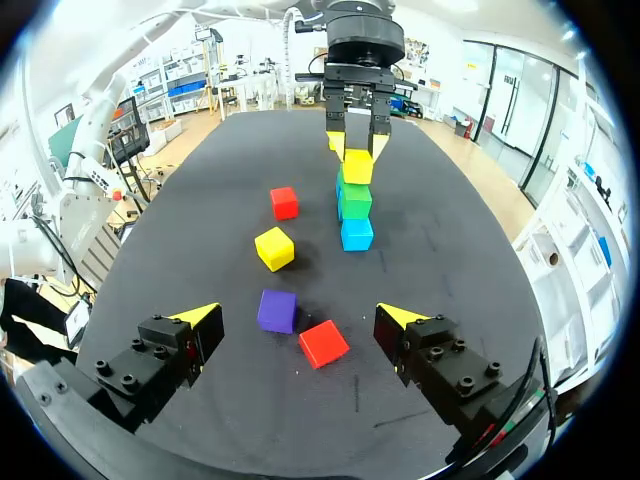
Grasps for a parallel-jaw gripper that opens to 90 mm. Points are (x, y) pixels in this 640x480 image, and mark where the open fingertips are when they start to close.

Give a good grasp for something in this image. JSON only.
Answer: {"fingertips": [[265, 211], [301, 204]]}

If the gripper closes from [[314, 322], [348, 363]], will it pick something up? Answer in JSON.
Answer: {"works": true}

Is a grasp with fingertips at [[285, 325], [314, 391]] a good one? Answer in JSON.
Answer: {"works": false, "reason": "blocked"}

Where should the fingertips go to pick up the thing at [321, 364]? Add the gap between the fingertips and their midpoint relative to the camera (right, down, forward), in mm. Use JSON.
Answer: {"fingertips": [[294, 362], [347, 334]], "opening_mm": 54, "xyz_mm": [14, 103, 167]}

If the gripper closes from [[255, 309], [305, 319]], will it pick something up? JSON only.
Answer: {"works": true}

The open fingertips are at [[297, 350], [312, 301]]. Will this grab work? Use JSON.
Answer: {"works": false, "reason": "slips"}

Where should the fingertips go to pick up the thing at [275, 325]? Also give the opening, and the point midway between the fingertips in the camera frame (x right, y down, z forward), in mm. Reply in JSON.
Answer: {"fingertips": [[252, 312], [307, 320]], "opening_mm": 52, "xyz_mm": [-25, 79, 187]}

